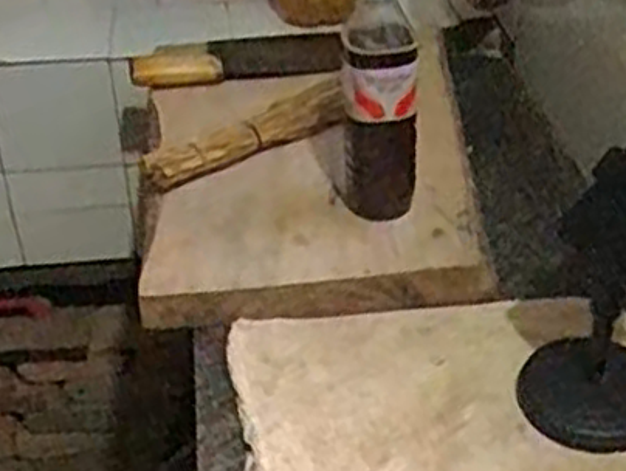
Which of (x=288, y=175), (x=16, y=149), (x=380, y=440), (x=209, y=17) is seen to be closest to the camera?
(x=380, y=440)

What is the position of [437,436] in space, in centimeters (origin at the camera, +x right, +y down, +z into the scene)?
(9.3, 15.0, 73.2)

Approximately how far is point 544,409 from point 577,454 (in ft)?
0.143

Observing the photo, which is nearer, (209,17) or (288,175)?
(288,175)

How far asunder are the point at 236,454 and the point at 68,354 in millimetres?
890

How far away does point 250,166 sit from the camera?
99.4 cm

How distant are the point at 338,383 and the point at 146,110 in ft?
1.937

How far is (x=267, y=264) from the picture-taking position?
33.72 inches

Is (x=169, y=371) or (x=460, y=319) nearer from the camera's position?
(x=460, y=319)

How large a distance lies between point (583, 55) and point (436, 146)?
44.9 cm

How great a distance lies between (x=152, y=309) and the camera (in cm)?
83.4

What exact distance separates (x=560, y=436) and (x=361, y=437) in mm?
151

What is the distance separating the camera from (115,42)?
1394 millimetres

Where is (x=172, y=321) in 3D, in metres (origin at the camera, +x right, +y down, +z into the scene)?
(-0.117, 0.072, 0.841)

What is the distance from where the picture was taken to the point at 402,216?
0.922 metres

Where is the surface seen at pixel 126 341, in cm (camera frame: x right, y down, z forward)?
(-28.7, 16.4, 155.7)

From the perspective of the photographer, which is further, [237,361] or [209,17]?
[209,17]

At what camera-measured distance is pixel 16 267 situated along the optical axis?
141.6cm

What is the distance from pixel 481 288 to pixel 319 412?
0.653ft

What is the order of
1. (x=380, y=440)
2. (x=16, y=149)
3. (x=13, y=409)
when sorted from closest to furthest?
(x=380, y=440)
(x=16, y=149)
(x=13, y=409)

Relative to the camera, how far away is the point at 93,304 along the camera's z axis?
149.5cm

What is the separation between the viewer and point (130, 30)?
1.405m

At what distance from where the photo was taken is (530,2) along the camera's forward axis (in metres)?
1.304
